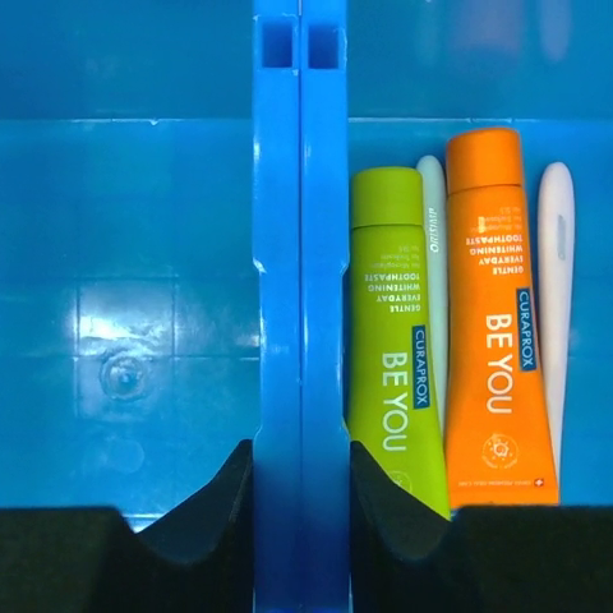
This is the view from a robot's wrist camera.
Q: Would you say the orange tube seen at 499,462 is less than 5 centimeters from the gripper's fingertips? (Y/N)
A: N
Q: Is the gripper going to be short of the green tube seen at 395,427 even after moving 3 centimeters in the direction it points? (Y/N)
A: Y
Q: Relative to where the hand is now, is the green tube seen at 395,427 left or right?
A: right
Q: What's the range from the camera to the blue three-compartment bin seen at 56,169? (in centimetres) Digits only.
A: 23.7
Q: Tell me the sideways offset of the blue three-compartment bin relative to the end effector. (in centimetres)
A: 10.6 left
